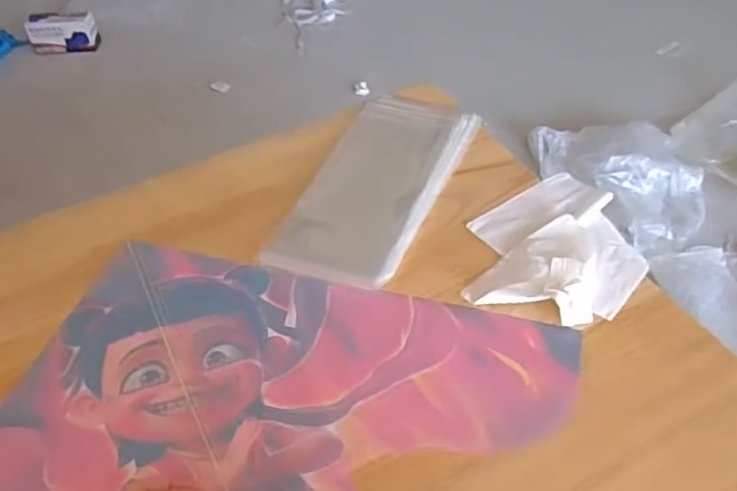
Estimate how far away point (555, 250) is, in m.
0.67
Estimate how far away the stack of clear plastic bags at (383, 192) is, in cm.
76.8
